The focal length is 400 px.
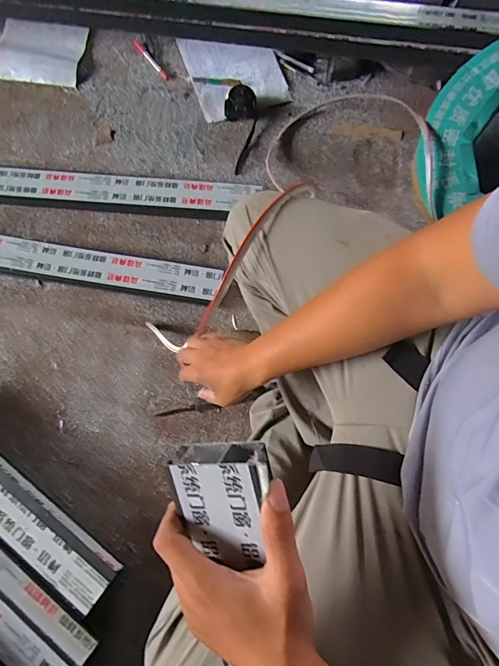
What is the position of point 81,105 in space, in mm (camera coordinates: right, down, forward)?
(-385, -519, 914)

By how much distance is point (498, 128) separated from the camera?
0.96 metres

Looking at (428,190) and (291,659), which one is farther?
(428,190)

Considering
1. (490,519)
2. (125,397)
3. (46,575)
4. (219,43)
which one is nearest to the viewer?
(490,519)

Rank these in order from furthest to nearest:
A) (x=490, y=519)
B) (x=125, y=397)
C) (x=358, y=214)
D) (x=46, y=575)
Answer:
(x=125, y=397)
(x=46, y=575)
(x=358, y=214)
(x=490, y=519)

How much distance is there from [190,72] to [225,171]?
268 millimetres

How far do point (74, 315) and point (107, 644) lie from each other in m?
0.56

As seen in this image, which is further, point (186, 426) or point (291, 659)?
point (186, 426)

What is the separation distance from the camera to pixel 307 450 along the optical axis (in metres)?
0.60

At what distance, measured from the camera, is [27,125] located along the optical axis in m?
0.90

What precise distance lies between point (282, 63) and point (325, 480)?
3.066 ft

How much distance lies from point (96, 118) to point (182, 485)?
2.959 ft

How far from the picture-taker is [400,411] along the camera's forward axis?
1.414 feet

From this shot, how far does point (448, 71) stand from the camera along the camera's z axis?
85.5 centimetres

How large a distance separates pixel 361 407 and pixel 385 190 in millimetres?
606

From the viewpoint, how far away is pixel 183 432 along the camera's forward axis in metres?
0.74

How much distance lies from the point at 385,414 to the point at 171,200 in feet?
2.01

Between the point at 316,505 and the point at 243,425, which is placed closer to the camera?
the point at 316,505

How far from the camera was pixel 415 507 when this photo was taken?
37.7cm

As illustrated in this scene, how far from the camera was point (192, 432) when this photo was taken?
74.3 cm

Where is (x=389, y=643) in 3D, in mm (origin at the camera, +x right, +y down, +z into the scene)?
(132, 293, 378)

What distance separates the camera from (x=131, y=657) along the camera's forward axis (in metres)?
0.63

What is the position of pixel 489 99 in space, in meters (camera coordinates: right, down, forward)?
(0.462, -0.450, 0.771)
